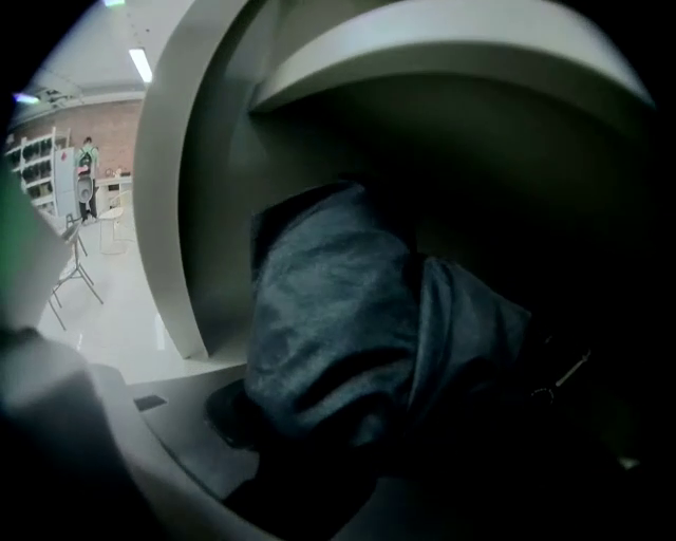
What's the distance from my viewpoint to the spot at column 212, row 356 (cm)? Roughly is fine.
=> 11 cm.
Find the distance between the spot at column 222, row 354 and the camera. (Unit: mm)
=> 117 mm.
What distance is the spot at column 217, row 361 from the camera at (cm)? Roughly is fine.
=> 12 cm.
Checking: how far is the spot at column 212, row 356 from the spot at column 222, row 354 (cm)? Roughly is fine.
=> 1 cm.
